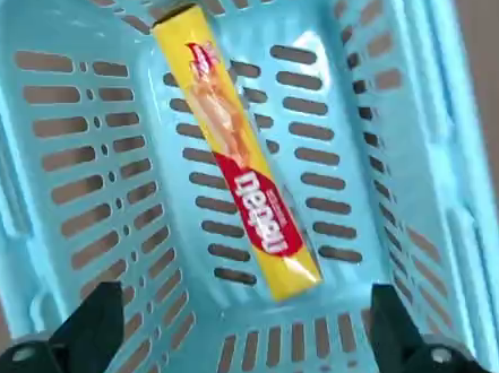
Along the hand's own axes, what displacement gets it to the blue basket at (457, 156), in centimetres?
9.1 cm right, then 4.2 cm up, then 4.8 cm forward
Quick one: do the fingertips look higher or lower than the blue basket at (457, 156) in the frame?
lower
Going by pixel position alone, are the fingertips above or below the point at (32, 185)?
below
